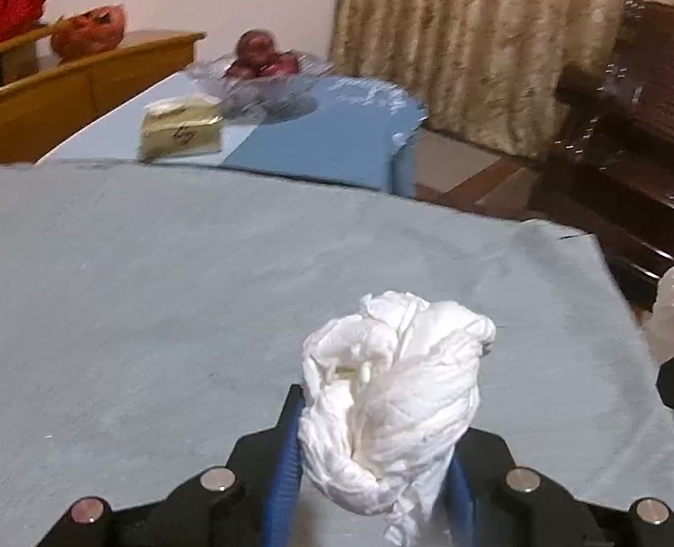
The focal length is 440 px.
The z-distance from the camera to the tissue box at pixel (181, 129) is 56.0 centimetres.
The z-distance from the camera to the crumpled white tissue wad at pixel (392, 395) is 8.6 centimetres.
The z-distance from the camera to the grey-blue tablecloth at pixel (117, 281) is 36.9 centimetres.
The z-distance from the camera to the fruit bowl at pixel (261, 73) is 70.1 centimetres.
The z-distance from the camera to the spot at pixel (500, 171) is 188.1 centimetres.
